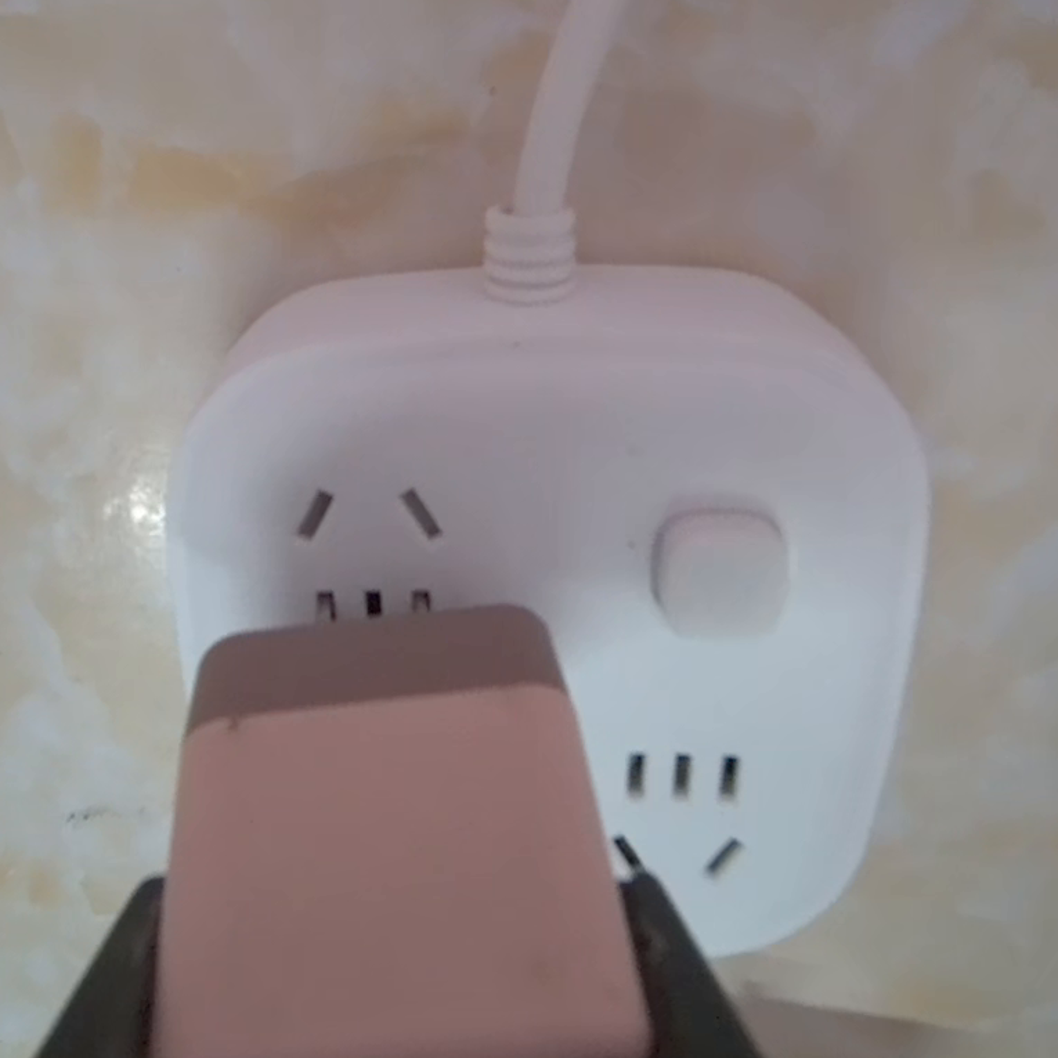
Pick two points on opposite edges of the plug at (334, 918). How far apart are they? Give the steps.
True span: about 4.0 cm
Opposite edges: (160, 937), (614, 890)
Apparent span = sqrt((614 - 160)^2 + (937 - 890)^2) = 456 px
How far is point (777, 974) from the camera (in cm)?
18.6
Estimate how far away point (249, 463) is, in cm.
11.7
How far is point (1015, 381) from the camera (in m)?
0.135
